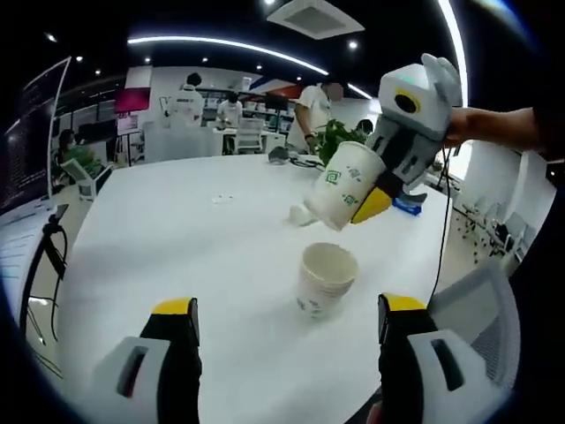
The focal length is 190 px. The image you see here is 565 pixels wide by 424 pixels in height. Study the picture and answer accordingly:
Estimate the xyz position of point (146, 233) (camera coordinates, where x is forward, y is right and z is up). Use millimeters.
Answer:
(348, -335, -53)

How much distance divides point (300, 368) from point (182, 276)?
9.54 inches

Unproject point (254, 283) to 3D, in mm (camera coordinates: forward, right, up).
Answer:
(301, -56, -124)

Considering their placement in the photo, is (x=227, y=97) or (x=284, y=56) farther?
(x=227, y=97)

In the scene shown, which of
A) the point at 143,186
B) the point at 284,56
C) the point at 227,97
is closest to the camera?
the point at 143,186

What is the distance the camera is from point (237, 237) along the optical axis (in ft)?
1.342

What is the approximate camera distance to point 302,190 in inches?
28.83

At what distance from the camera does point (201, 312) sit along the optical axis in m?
0.229

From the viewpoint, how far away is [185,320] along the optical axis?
6.7 centimetres

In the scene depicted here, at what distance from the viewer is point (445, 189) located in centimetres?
221.9

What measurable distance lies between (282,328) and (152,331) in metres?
0.220

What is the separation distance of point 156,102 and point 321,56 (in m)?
4.203

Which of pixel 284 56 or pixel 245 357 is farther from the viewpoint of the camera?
pixel 284 56

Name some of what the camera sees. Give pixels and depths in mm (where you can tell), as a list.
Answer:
- chair (472, 300)
- potted plant (339, 140)
- white table (159, 239): 343 mm

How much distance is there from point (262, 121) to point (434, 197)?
110.76 inches

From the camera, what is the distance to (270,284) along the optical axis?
305 mm

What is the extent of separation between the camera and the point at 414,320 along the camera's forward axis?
6.4 cm

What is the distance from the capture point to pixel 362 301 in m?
0.290
